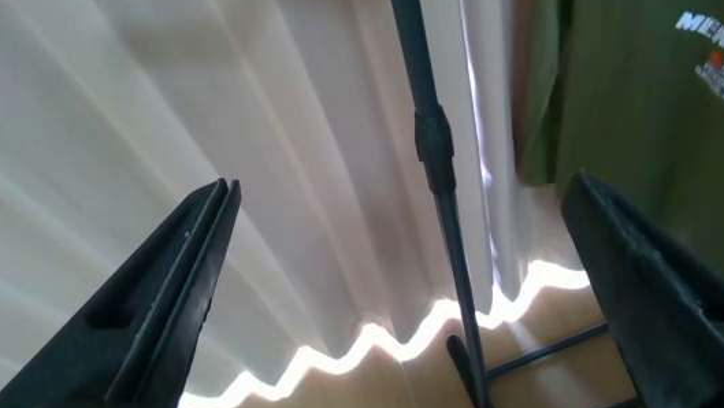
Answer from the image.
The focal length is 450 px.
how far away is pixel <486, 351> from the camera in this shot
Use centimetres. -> ~109.7 centimetres.
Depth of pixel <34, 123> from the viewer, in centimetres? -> ~56.5 centimetres.
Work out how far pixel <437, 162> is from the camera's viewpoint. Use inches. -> ~15.2 inches.
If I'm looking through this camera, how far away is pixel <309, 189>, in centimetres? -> ~78.1 centimetres.
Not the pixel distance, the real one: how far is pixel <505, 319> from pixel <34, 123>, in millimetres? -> ~1040 millimetres.
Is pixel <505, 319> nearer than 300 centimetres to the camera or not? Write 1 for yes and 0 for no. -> 1
